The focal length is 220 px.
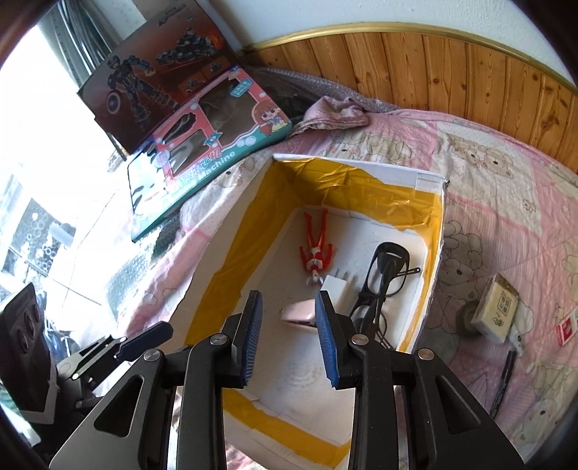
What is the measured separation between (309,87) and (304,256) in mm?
468

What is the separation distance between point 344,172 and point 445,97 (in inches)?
14.72

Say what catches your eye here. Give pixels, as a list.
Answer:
- small red packet (567, 327)
- cream carton (497, 307)
- dark pen (504, 380)

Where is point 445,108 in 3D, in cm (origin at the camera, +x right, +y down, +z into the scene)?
(36.3, -30.0, 34.4)

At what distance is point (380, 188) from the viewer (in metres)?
0.24

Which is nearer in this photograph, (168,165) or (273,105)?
(273,105)

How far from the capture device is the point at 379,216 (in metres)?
0.29

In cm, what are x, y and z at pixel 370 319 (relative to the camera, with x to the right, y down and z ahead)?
(9.6, 9.1, 22.9)

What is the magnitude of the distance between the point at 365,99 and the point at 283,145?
248 mm

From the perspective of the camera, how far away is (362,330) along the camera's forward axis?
226 mm

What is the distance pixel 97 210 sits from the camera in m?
3.12

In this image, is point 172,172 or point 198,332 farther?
point 172,172

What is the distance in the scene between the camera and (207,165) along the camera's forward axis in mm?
456

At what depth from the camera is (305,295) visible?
0.984 feet

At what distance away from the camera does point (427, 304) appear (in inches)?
5.15

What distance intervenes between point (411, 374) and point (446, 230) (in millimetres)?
289

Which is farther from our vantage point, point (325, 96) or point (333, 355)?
point (325, 96)

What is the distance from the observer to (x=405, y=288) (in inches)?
9.85
